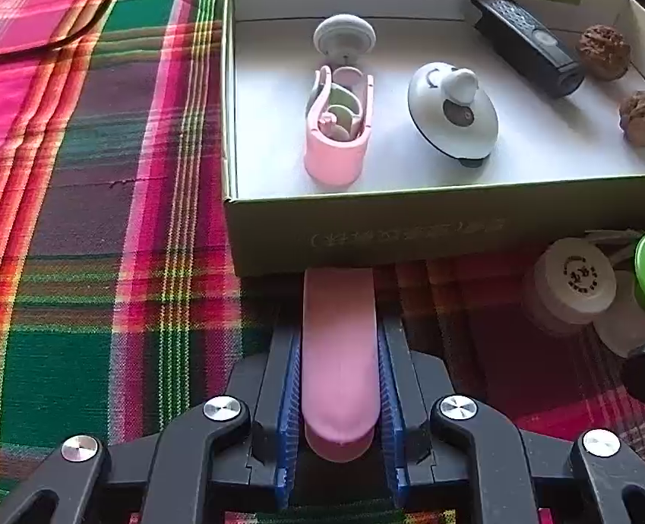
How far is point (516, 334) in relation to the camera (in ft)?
0.442

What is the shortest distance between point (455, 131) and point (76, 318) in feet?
0.453

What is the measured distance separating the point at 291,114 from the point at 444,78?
2.37 inches

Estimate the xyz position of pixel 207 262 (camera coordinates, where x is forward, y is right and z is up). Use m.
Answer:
(0.141, -0.035, -0.001)

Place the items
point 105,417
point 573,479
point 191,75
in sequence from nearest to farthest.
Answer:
point 573,479
point 105,417
point 191,75

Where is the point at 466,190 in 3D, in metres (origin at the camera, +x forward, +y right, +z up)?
(0.113, 0.036, 0.017)

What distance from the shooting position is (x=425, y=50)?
0.667 feet

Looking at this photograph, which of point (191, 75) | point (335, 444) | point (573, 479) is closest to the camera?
point (573, 479)

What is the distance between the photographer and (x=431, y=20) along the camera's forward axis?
0.715ft

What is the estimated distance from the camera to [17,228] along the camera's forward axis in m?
0.142

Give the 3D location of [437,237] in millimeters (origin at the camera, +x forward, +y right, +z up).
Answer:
(131, 33, 7)

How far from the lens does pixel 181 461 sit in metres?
0.070

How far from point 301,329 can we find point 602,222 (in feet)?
0.363

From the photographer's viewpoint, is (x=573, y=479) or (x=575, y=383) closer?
(x=573, y=479)

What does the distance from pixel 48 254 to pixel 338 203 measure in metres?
0.100

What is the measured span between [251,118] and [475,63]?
0.113 m

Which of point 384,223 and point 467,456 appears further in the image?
point 384,223

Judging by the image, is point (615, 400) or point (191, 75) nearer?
point (615, 400)

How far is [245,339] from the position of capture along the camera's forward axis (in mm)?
130

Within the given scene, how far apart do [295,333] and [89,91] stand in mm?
150

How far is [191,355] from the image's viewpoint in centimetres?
12.6

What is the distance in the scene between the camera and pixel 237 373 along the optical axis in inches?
3.80

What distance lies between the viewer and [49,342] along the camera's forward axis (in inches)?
4.85
